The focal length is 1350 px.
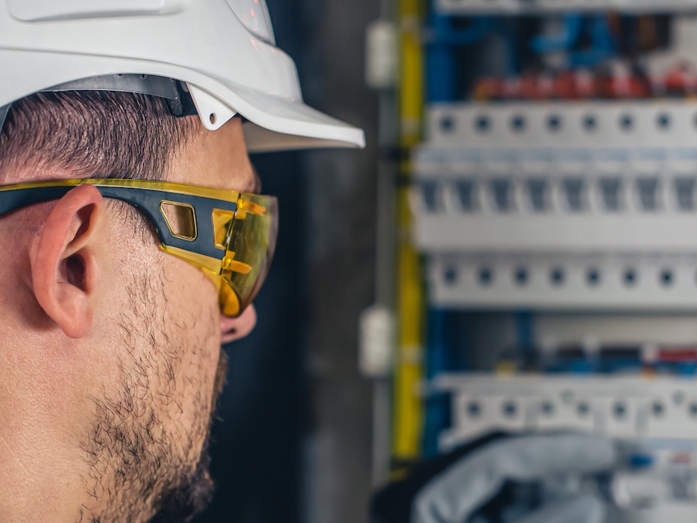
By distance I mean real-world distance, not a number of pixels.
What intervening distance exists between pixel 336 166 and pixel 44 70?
143cm

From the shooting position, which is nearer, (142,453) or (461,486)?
(142,453)

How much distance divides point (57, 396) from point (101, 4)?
0.36 meters

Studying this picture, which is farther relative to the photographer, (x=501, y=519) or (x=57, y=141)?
(x=501, y=519)

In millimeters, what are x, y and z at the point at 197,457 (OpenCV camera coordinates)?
(-151, 198, 1382)

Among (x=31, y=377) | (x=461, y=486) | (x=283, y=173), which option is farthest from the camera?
(x=283, y=173)

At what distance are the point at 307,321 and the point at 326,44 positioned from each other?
0.54 m

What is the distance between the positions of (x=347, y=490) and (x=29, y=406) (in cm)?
147

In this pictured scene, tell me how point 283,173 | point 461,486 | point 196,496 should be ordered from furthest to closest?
point 283,173 > point 461,486 > point 196,496

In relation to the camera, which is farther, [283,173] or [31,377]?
[283,173]

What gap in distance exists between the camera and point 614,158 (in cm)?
224

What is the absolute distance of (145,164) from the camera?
128cm

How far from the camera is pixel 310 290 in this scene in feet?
8.69

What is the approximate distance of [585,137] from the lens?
2293mm

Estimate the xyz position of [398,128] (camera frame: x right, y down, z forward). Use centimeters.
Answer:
(9, -24, 248)

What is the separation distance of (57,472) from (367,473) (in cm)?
142

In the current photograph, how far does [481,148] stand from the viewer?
2330 millimetres

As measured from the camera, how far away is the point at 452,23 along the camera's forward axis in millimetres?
2465

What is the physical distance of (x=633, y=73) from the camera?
7.81 feet

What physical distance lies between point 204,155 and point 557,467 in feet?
3.16

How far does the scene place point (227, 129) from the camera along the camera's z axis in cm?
140

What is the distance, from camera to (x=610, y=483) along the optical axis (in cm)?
221

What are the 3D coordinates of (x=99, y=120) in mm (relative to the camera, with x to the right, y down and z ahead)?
(-221, -125, 1260)
